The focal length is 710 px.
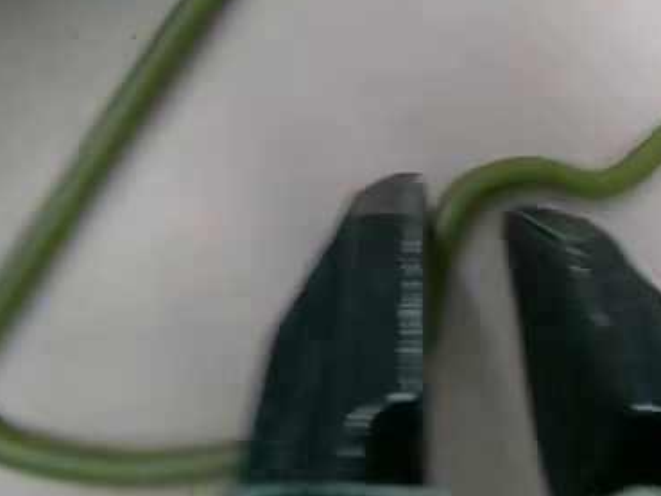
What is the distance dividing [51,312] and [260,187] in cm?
3.2

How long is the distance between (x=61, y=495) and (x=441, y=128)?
0.232ft

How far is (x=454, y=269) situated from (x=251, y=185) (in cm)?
3.1

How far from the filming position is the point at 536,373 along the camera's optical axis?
78 millimetres

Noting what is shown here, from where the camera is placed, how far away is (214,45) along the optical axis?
102 mm

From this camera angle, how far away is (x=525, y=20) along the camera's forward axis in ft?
0.347

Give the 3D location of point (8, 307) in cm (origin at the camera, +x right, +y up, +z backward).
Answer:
(-4.1, -0.7, -9.8)

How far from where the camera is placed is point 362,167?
0.103 m

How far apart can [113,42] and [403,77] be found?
4.1cm

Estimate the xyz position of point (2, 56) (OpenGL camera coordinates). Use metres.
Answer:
(-0.044, 0.026, -0.099)

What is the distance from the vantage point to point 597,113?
0.106 metres

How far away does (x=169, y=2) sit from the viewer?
0.100 meters

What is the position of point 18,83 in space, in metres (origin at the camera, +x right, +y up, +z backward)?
(-0.042, 0.022, -0.099)

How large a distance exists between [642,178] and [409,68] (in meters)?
0.040

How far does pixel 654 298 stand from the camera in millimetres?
72

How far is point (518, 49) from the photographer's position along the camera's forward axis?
0.346 ft

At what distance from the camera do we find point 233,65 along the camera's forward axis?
10.2 cm

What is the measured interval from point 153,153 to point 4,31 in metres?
0.026
